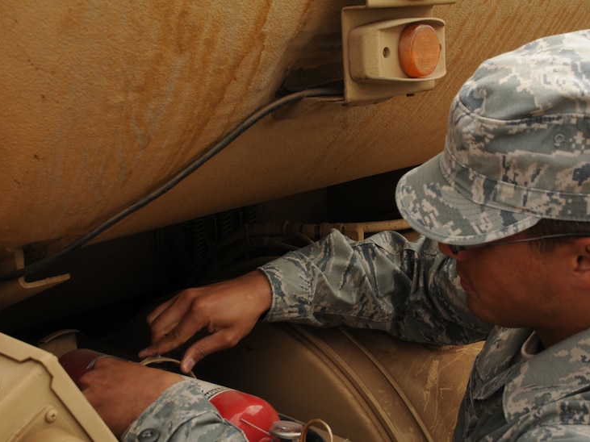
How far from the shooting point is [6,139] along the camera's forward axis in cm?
76

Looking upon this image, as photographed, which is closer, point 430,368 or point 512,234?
point 512,234

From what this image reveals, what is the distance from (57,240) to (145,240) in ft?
3.20

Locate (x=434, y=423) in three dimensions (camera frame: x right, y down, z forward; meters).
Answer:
(0.30, 0.44, 1.46)

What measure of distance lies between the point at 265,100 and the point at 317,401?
27.2 inches

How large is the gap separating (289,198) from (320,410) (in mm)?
971

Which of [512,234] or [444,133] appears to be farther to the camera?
[444,133]

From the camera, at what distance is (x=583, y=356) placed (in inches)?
36.1

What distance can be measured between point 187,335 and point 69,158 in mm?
454

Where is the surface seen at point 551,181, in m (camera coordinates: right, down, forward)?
(0.31, -0.05, 0.82)

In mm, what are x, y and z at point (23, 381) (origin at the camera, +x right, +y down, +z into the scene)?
(-326, 193, 815)

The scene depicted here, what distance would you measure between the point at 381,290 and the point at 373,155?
30 cm

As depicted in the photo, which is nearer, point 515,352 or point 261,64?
point 261,64

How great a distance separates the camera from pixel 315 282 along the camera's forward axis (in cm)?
131

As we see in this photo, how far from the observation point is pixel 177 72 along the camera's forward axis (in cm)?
82

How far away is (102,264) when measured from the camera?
75.6 inches

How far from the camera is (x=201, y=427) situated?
0.95 m

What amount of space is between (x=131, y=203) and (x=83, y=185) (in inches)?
5.2

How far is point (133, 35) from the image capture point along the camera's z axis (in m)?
0.74

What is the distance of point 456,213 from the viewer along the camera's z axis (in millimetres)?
904

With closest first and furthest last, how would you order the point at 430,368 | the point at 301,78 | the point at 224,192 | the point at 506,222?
the point at 506,222 → the point at 301,78 → the point at 224,192 → the point at 430,368

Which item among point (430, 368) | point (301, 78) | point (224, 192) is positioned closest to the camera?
point (301, 78)

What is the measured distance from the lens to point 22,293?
3.52 feet
